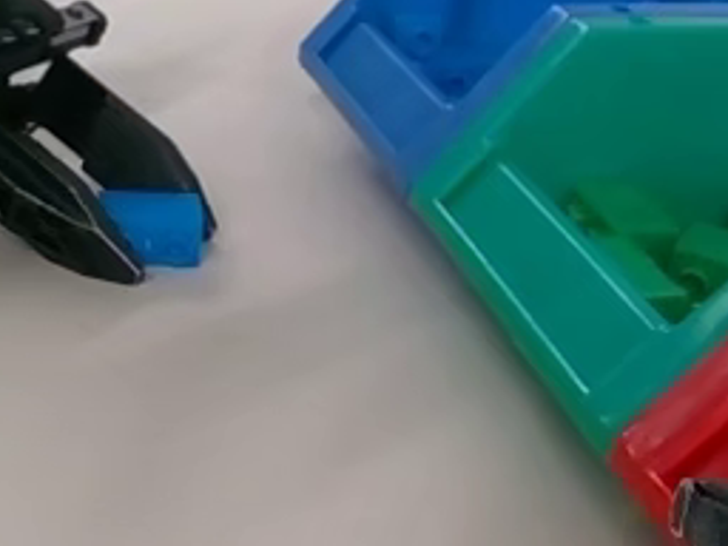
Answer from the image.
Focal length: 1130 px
**Question:** What's the distance to the blue block at (160, 228) from the camera position? I need it in cm. Format: JSON
**Answer:** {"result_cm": 33.1}

**Question:** Please tell me the depth of the spot at pixel (538, 52) as seen from the camera. I need it in cm. Format: JSON
**Answer:** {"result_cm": 31.8}

**Question:** What distance is there between the blue block at (160, 228) and the spot at pixel (118, 490)? I need it in cm. Format: JSON
**Answer:** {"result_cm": 10.8}

